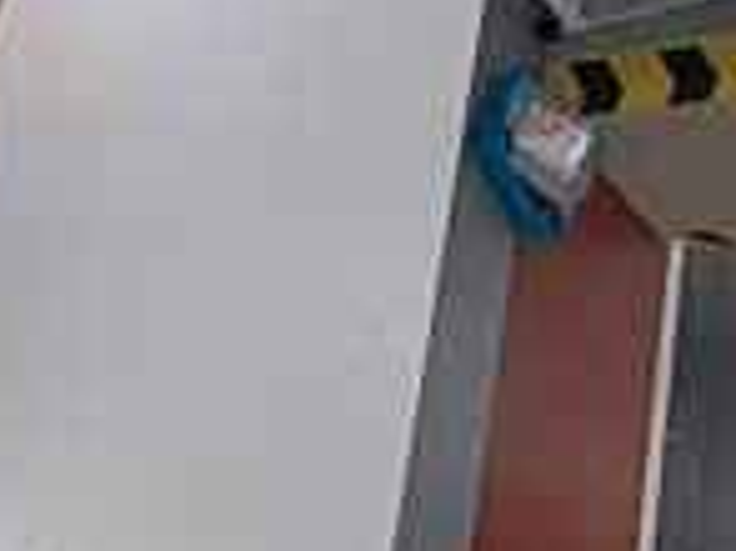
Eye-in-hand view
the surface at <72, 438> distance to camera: 0.9 feet
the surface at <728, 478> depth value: 11.3 feet
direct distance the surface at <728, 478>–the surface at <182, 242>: 11.1 feet
